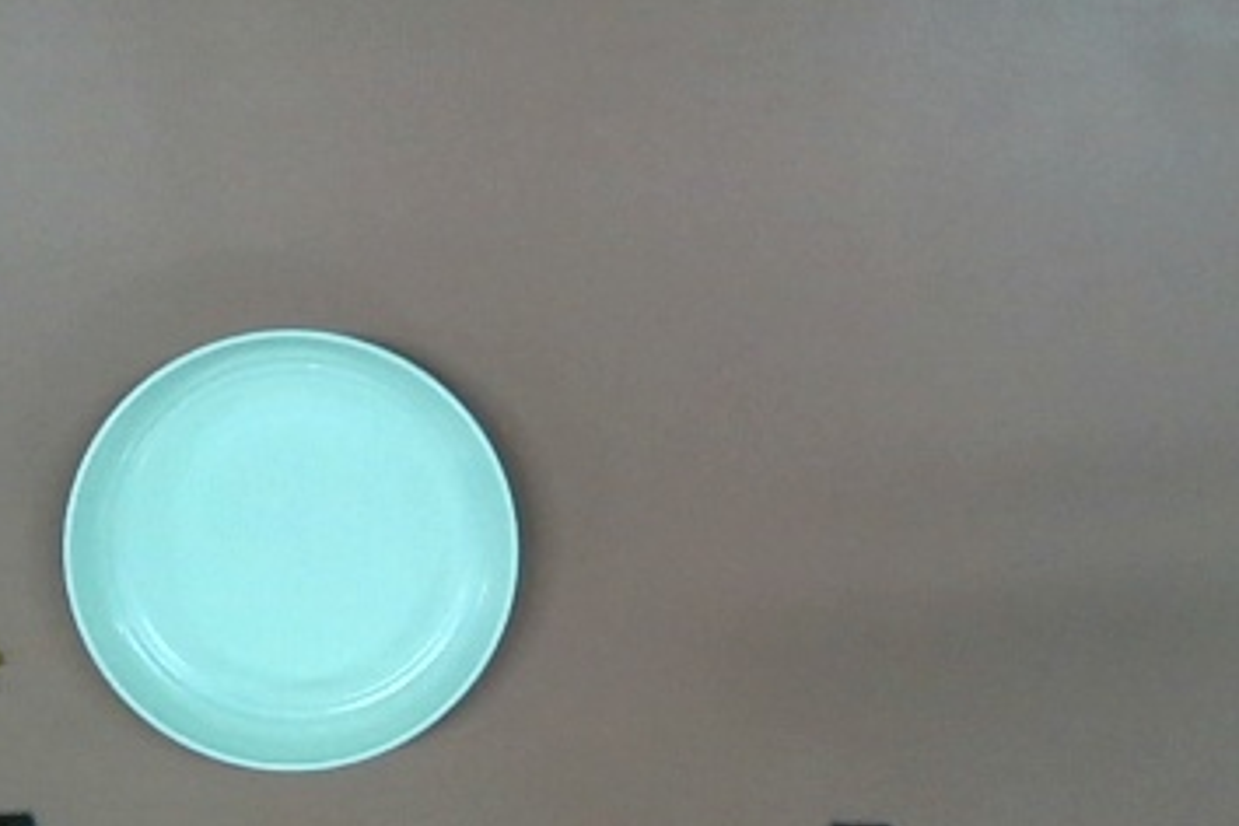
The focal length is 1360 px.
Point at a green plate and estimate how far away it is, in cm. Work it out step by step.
Position in the image: (292, 554)
Edges: (61, 551), (519, 551)
Size in the image = 519 − 61 = 458 px
Physical size ≈ 20.1 cm
Depth = focal length × physical size ÷ size in the image = 1360 × 20.1 ÷ 458 = 59.7 cm
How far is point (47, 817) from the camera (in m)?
0.629
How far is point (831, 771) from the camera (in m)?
0.644
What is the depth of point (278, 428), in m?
0.611
